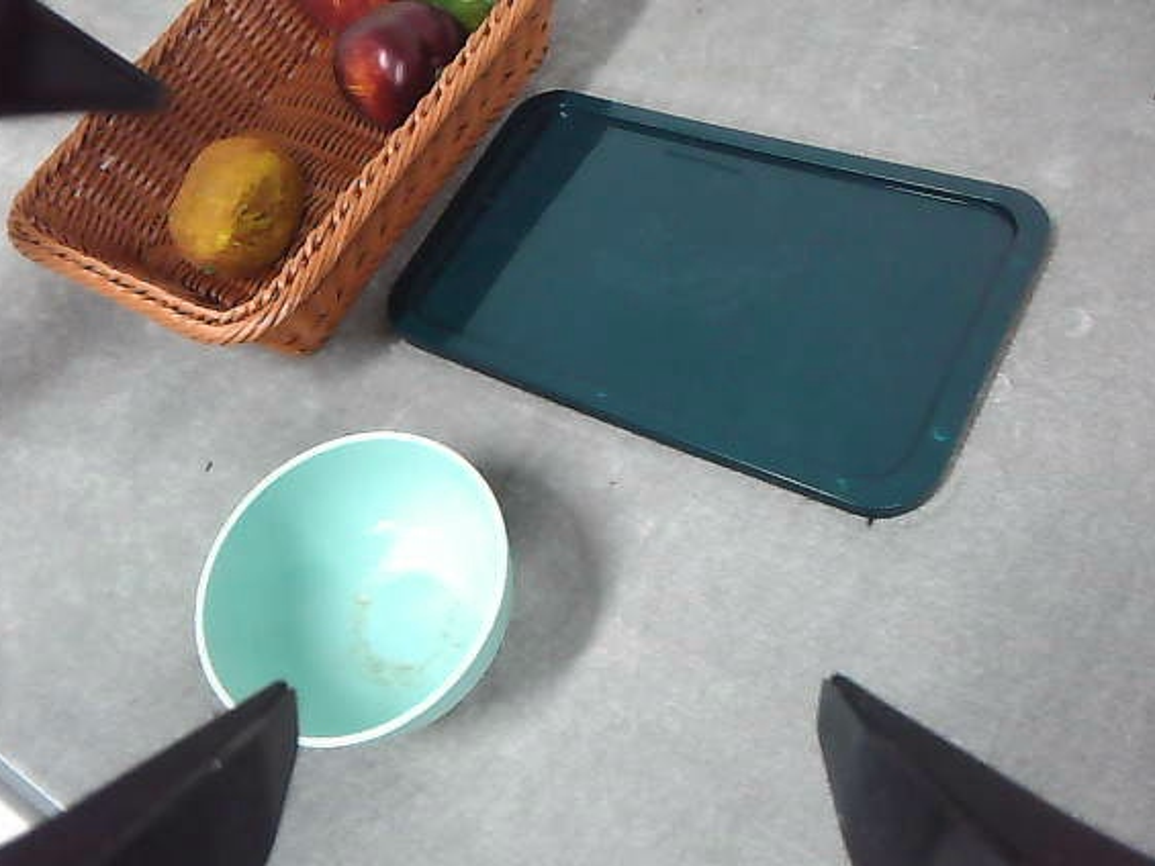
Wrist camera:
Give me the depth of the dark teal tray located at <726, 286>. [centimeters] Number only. 41.4
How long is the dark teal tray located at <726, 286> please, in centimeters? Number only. 27.1
